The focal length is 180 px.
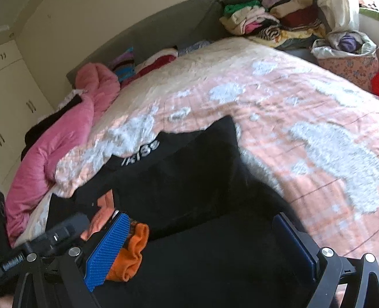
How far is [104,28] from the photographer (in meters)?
1.633

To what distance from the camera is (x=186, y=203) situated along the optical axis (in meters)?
0.215

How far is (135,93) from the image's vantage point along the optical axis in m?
1.016

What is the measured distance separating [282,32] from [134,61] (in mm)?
1478

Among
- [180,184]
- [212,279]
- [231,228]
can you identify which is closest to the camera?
[212,279]

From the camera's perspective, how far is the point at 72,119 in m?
0.716

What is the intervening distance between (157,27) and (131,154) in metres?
1.810

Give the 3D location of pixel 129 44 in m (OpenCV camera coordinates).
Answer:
(-0.677, -1.225, 1.616)

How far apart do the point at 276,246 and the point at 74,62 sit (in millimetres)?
2780

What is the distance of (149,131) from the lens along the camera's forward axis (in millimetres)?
449

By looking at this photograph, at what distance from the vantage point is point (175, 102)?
0.534 m

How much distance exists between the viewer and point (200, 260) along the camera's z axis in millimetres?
148

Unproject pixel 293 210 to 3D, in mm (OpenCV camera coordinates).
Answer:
(96, 52, 138)

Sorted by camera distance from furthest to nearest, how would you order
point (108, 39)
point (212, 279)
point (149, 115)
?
point (108, 39) → point (149, 115) → point (212, 279)

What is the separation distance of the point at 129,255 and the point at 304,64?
24.92 inches

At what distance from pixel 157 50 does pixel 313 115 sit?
185.7 cm

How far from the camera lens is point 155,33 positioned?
157.5 cm

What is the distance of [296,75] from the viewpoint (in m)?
0.361

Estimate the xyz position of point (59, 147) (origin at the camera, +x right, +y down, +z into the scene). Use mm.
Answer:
(-584, -41, 637)

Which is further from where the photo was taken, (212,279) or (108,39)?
(108,39)

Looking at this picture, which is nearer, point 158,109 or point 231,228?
point 231,228

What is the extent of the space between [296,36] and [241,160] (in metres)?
1.521

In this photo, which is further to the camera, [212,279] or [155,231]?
[155,231]
